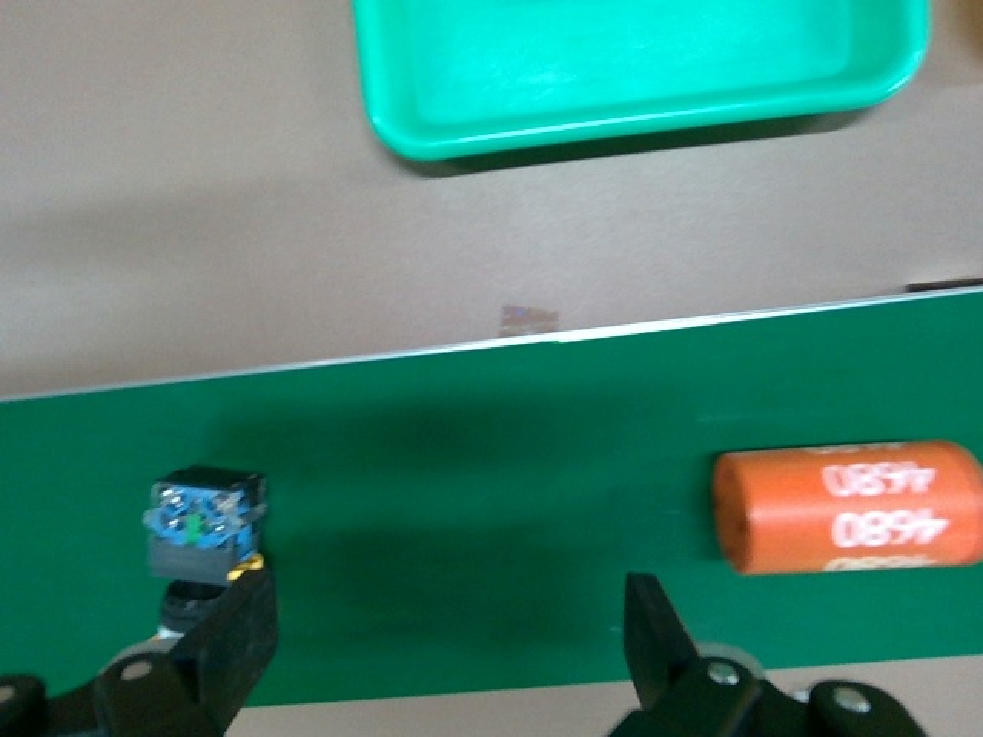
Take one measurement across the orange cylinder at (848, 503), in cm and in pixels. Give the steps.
Real span ≈ 4.5 cm
Edges: (846, 445), (851, 568)
Span in pixels = √((851 - 846)² + (568 - 445)²) = 123 px
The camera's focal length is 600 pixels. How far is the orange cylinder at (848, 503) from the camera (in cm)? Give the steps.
Distance = focal length × real span / span in pixels = 600 × 4.5 / 123 = 22.0 cm
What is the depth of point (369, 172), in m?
0.304
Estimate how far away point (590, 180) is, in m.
0.297
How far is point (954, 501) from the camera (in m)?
0.208
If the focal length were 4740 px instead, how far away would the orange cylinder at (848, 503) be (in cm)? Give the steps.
Distance = focal length × real span / span in pixels = 4740 × 4.5 / 123 = 173.4 cm
